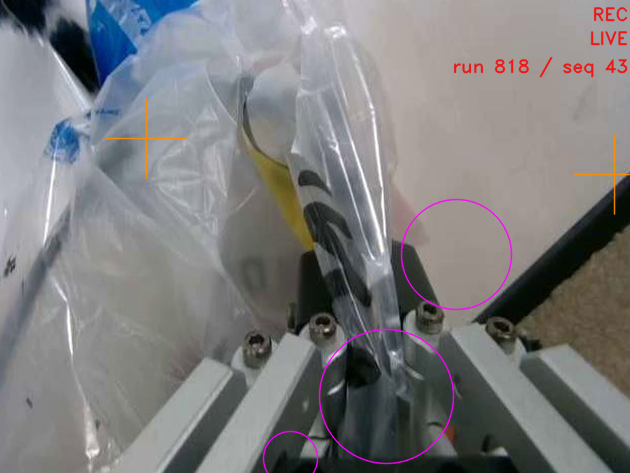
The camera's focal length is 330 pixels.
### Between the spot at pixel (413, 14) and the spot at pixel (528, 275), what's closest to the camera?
the spot at pixel (413, 14)

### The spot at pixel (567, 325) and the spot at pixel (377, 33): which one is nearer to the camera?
the spot at pixel (377, 33)

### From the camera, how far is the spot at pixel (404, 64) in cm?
33.2 centimetres

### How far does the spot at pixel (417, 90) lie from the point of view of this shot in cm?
34.2 centimetres

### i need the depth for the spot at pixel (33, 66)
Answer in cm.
30.6 centimetres

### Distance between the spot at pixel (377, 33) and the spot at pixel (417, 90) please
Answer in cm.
6.2 centimetres

